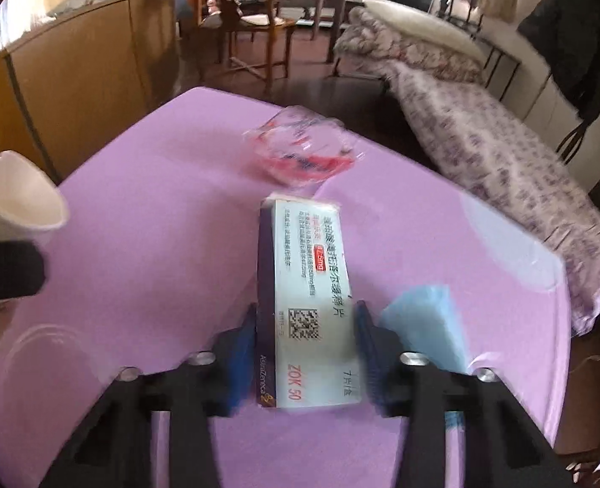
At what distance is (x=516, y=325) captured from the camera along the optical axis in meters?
0.137

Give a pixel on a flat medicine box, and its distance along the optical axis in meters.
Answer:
(308, 294), 0.116 meters

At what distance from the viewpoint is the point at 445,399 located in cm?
5.5

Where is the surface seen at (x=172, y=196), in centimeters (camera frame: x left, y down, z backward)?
(9.3, -3.5, -17.3)

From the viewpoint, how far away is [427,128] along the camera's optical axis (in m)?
0.716

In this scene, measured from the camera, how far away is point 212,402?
65 millimetres

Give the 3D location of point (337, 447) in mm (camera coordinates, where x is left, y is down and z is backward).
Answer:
(-17, 100, -98)

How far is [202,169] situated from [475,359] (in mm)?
237

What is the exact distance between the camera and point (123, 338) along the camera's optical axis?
0.116 metres

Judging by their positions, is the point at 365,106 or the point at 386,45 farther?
the point at 365,106

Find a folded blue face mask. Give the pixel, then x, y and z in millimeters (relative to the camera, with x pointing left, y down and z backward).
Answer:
(428, 324), at (-59, 37, -106)

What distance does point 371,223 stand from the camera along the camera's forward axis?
0.569ft

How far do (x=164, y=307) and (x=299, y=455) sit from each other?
10.6cm

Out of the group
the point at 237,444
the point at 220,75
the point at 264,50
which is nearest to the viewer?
the point at 237,444

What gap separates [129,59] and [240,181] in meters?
0.921

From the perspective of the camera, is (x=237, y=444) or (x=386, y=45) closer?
(x=237, y=444)

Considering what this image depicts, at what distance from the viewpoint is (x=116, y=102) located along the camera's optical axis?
59.2cm

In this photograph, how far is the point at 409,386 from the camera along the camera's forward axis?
0.067 m

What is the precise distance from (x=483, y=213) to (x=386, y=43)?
1118 millimetres
